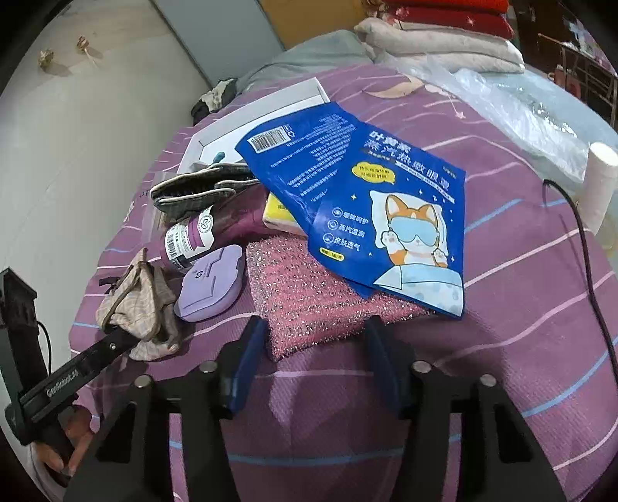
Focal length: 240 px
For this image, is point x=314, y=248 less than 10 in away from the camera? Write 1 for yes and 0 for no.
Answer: 1
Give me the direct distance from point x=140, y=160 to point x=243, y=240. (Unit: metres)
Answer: 0.672
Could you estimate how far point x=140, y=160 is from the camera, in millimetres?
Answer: 552
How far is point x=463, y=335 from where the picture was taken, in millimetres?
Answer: 103
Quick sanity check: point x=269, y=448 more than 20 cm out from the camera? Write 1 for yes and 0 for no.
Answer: 0
